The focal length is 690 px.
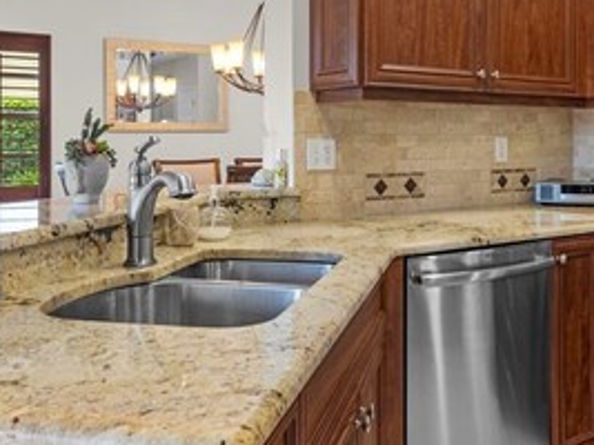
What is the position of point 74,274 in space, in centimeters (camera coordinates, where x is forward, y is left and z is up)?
(168, 51, -12)

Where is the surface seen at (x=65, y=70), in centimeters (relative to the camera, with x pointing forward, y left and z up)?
(551, 181, 121)

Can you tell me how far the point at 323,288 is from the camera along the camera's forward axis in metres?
1.50

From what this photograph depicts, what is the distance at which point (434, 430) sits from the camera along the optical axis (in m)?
2.17

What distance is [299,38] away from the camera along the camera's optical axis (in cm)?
263

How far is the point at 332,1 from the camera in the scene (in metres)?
2.49

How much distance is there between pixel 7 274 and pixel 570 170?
8.90 feet

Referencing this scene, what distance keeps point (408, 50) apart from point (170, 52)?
3838 mm

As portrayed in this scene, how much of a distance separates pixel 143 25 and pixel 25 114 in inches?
46.9

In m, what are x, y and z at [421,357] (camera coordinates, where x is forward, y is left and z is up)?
(2.13, -0.38, -0.40)

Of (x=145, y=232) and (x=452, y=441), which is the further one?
(x=452, y=441)

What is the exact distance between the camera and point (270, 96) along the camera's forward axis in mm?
2761

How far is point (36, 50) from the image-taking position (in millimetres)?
5398

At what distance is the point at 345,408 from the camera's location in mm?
1445

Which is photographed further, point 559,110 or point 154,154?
point 154,154

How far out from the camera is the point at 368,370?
5.68ft

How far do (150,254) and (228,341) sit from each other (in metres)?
0.76

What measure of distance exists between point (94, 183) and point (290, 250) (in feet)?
1.94

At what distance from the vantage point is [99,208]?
1.95m

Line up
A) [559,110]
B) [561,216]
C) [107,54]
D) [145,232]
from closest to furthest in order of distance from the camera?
1. [145,232]
2. [561,216]
3. [559,110]
4. [107,54]

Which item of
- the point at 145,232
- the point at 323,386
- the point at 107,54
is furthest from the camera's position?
the point at 107,54

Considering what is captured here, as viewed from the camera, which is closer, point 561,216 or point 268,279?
point 268,279

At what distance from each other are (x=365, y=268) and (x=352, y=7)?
1068mm
